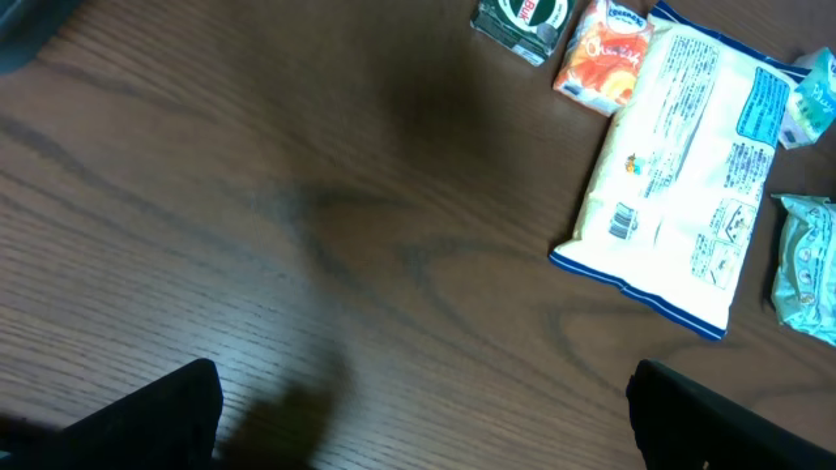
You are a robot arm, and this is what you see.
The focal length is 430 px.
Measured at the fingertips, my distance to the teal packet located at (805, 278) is 40.9 centimeters.
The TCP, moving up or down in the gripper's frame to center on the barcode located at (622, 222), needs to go 4.9 centimeters down.
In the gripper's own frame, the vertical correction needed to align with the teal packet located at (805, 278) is 11.3 centimeters down.
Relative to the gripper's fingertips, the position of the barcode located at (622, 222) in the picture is higher.
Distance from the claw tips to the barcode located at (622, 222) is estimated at 24.9 centimeters.
